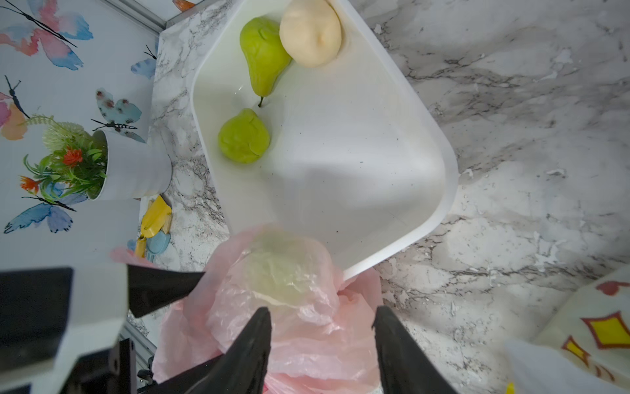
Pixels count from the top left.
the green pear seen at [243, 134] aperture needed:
2.7 inches.
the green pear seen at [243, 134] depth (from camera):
11.9 inches.
